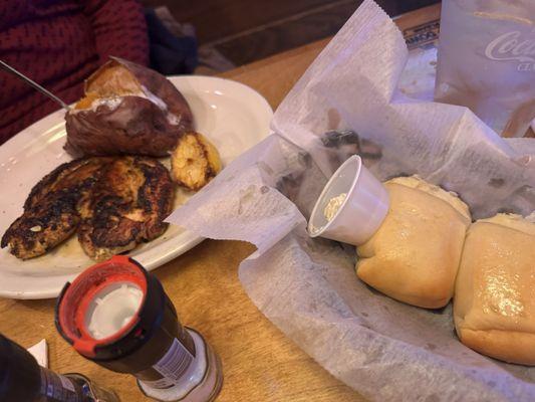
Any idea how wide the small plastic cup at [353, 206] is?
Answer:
52 millimeters.
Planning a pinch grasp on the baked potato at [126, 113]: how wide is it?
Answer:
86 millimeters.
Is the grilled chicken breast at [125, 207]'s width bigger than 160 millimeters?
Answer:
No.
